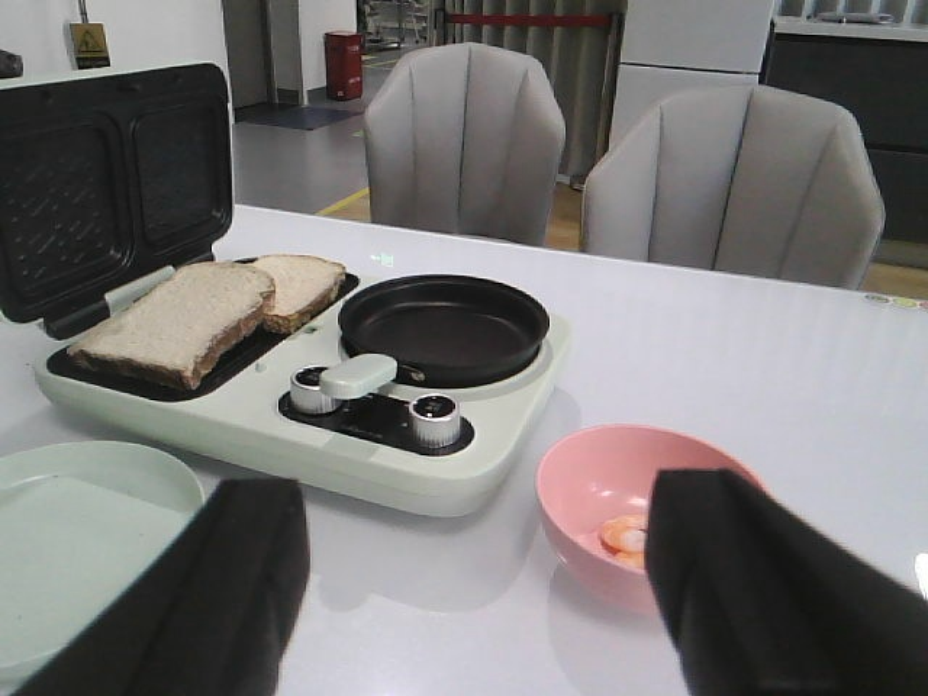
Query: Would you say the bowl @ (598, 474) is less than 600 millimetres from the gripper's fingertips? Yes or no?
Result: yes
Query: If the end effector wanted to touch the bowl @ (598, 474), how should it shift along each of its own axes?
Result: 81 millimetres right, 169 millimetres down, 289 millimetres forward
